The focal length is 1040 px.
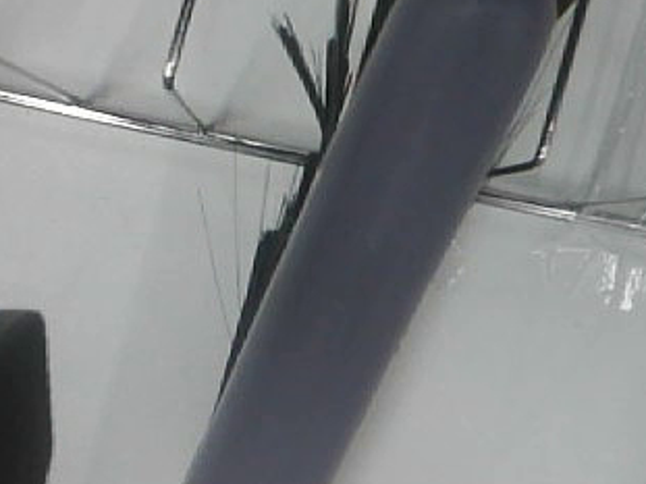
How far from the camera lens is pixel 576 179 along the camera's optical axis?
309mm

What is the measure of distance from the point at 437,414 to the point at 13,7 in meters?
0.173

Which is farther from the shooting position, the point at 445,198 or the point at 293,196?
the point at 293,196

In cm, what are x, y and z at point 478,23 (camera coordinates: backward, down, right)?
(-16.0, -3.4, 2.4)

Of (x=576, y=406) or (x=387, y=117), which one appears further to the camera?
(x=576, y=406)

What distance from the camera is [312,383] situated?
0.191 m

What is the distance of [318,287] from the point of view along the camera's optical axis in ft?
0.602

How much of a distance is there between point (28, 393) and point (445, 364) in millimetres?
212

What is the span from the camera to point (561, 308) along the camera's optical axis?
313mm

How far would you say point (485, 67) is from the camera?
0.163 metres

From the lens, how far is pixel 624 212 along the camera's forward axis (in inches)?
12.20

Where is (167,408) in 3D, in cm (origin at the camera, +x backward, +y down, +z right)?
(-31.8, 4.8, -4.5)

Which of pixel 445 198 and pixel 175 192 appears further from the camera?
pixel 175 192

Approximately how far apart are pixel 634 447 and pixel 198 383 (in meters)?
0.131

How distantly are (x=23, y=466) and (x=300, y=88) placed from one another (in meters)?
0.204

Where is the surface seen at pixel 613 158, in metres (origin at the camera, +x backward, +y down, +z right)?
(-0.308, -0.025, 0.087)

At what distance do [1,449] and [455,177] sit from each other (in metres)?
0.088

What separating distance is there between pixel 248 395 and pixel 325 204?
0.135 ft

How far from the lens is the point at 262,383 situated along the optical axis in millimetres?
195

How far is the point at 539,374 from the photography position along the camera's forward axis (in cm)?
31.5

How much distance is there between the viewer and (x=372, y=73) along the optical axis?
0.173m
